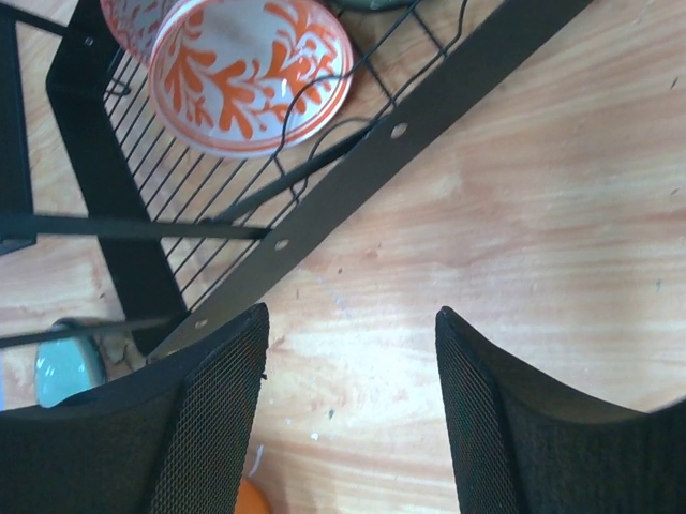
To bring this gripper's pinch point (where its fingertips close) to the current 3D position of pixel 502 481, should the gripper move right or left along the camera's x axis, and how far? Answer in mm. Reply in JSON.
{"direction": "right", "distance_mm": 22}

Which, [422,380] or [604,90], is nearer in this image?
[604,90]

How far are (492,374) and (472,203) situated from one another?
0.181 meters

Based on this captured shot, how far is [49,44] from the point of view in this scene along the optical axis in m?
0.573

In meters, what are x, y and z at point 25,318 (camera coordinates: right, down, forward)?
(-0.431, 0.084, 0.649)

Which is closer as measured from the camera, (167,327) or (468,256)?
(468,256)

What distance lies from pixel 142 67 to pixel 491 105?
13.99 inches

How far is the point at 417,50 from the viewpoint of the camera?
0.895 feet

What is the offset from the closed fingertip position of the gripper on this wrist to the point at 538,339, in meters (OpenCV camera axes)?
(0.100, 0.025, 0.086)

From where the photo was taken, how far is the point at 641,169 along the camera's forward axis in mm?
204

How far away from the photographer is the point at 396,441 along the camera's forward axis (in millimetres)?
292

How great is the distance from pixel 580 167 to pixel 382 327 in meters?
0.148

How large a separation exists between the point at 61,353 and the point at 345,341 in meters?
0.287

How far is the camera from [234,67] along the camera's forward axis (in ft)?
0.934

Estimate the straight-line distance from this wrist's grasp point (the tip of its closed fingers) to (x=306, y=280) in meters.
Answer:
0.187

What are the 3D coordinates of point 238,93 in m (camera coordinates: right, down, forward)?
(-0.066, -0.104, 0.295)

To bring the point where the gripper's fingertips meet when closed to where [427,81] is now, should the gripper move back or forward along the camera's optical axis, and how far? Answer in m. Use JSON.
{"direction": "forward", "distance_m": 0.050}

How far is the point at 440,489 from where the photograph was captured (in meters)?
0.274

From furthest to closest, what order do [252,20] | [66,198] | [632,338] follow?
[66,198] → [252,20] → [632,338]

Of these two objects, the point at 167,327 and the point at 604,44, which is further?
the point at 167,327

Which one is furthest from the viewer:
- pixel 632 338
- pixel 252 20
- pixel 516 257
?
pixel 252 20

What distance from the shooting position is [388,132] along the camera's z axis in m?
0.221

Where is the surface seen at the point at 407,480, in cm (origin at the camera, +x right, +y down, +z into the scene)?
(4.1, 14.0, 28.7)

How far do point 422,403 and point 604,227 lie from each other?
14.4cm

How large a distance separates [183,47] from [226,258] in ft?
0.568

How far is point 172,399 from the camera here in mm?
79

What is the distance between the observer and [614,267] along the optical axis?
21.3cm
